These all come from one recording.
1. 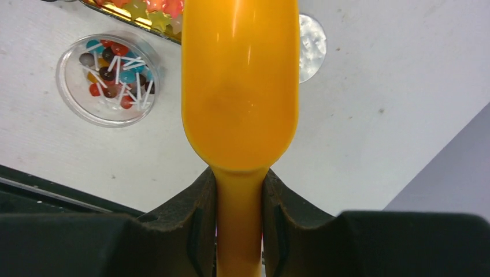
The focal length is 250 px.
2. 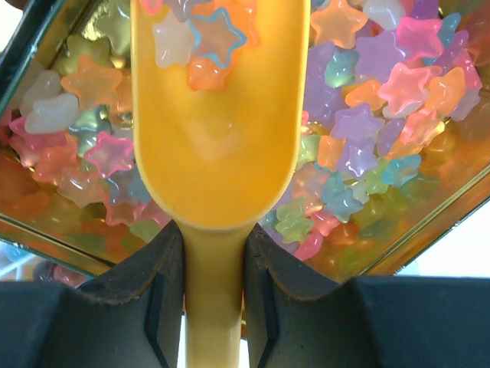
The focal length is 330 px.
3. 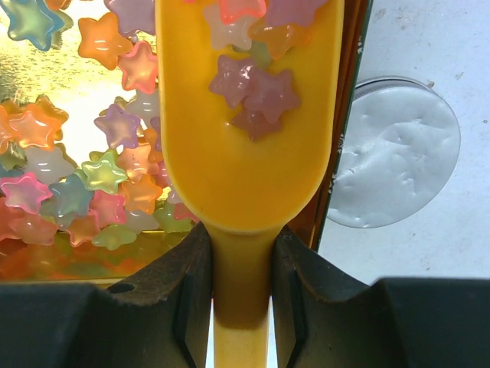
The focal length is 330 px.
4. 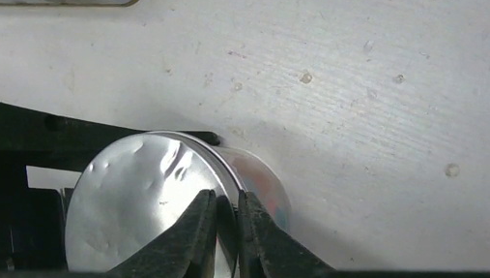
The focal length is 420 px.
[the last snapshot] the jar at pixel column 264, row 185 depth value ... 19.7 cm.
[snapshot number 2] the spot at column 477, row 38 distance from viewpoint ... 14.6 cm.
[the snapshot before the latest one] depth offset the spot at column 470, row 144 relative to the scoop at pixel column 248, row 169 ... 6.9 cm.
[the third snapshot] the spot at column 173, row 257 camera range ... 9.7 cm.
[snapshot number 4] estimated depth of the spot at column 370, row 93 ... 19.8 cm.
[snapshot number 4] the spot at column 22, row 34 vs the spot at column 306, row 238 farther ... The spot at column 22, row 34.
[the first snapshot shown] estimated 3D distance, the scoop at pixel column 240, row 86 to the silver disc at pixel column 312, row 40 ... 22.3 cm.
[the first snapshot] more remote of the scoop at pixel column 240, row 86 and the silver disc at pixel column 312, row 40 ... The silver disc.
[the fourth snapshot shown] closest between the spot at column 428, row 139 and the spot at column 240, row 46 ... The spot at column 428, row 139.
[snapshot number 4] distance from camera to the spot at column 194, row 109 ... 23.1 cm.
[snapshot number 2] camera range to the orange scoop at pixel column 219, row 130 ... 13.9 cm.
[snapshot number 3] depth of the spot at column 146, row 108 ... 14.4 cm.
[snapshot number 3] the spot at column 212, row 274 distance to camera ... 12.5 cm.
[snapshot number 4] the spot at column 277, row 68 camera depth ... 21.6 cm.
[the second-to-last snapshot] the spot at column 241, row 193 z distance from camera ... 11.5 cm.
